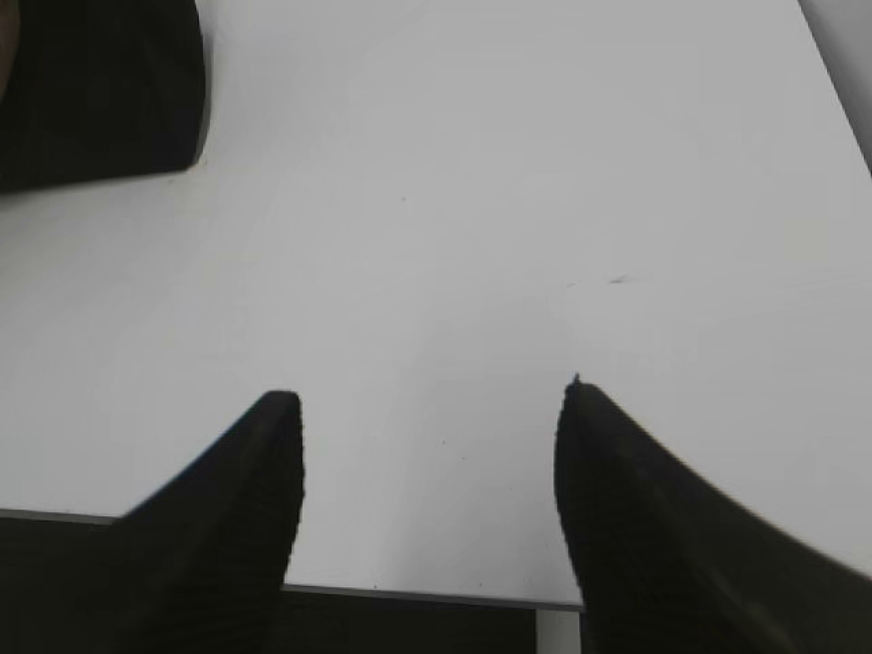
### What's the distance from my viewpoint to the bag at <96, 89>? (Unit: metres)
0.379

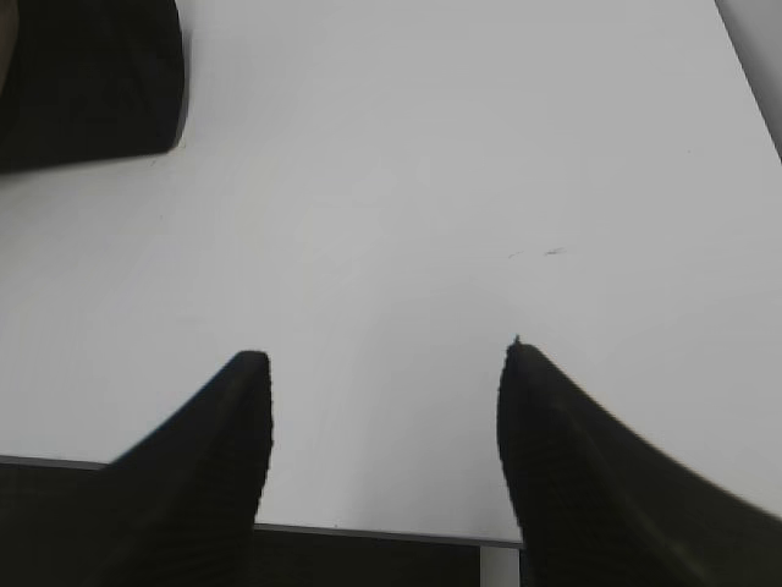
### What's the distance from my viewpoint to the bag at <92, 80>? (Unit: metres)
0.380

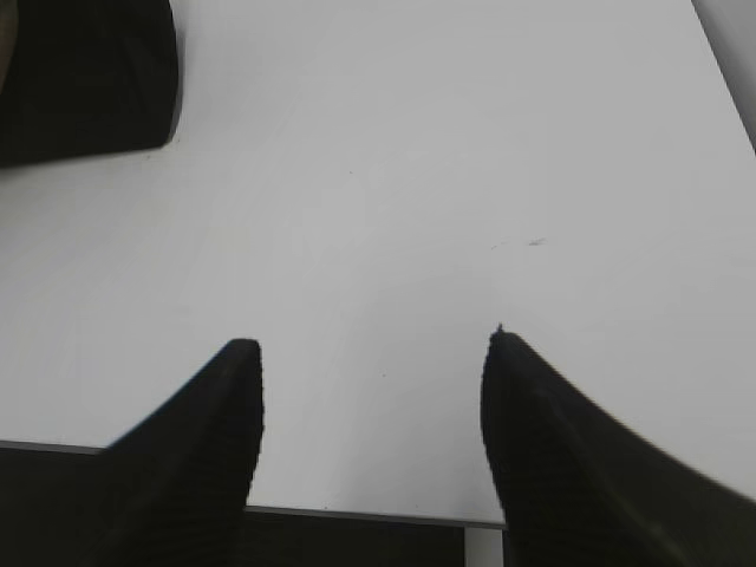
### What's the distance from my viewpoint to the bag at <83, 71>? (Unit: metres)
0.376

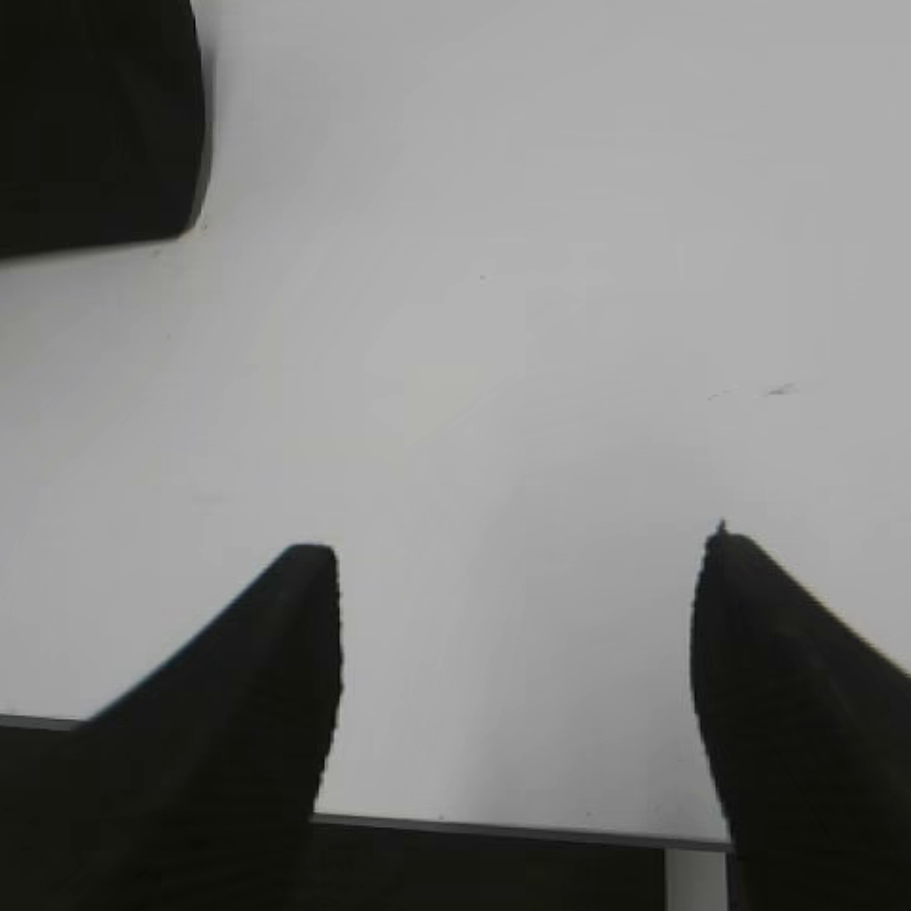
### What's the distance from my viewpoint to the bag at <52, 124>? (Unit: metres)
0.379

